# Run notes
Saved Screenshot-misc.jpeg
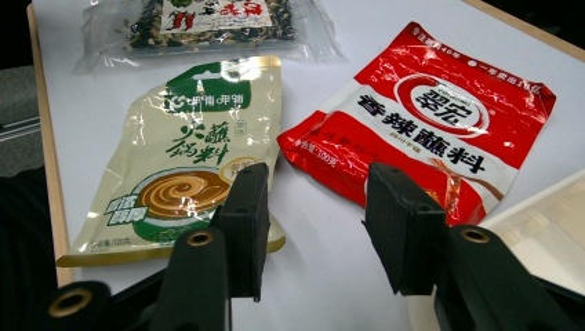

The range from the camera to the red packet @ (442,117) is 26 centimetres.
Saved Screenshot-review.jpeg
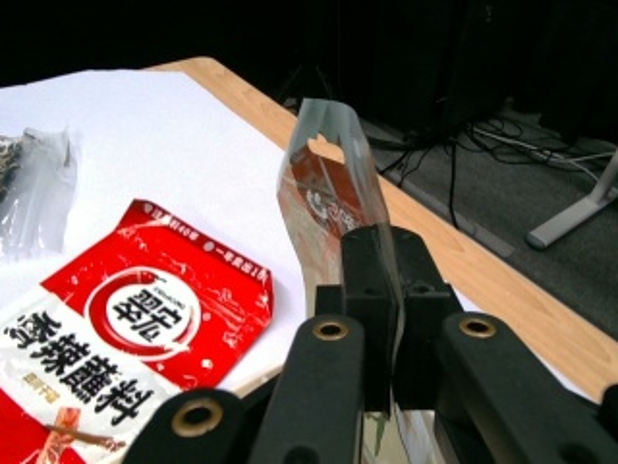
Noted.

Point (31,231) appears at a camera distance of 36 centimetres.
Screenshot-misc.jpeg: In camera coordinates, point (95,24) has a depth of 31 centimetres.
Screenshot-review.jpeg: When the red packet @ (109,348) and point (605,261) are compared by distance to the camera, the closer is the red packet @ (109,348).
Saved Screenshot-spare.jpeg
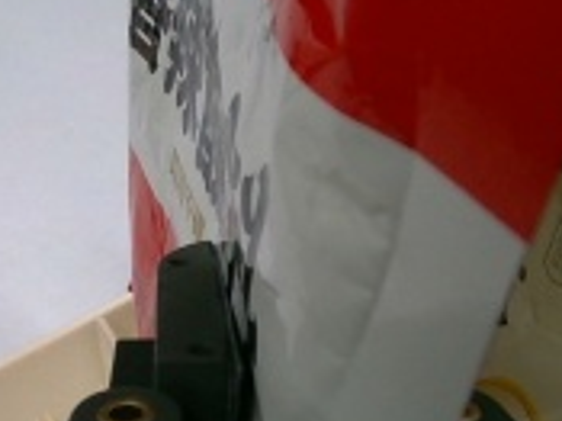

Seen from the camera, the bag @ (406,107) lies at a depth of 5 centimetres.
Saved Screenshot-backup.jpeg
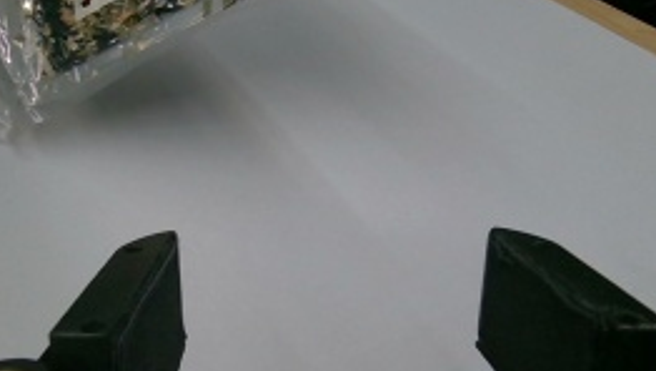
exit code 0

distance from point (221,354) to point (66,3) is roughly 21 centimetres
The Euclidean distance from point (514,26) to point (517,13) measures 2 centimetres.
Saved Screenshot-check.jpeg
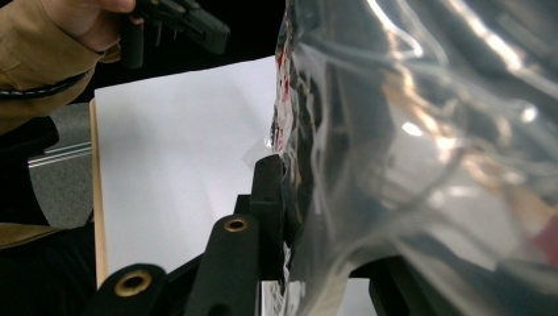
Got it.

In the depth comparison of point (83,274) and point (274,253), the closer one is point (274,253).
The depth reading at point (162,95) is 52 centimetres.
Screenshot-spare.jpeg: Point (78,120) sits 36 centimetres from the camera.
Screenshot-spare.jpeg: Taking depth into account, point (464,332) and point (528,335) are 13 centimetres apart.
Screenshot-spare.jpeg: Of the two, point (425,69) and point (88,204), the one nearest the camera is point (425,69).
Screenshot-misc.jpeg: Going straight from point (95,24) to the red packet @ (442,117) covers 36 centimetres.
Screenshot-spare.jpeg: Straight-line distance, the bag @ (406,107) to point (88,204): 29 centimetres.
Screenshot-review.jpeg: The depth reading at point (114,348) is 28 centimetres.
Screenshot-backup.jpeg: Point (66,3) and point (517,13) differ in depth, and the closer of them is point (66,3).
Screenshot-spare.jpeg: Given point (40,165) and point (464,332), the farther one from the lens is point (40,165).
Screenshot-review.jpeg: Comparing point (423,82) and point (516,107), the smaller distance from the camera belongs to point (423,82).
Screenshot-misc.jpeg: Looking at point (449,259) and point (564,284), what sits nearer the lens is point (449,259).
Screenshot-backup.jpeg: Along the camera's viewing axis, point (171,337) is 9 centimetres out.
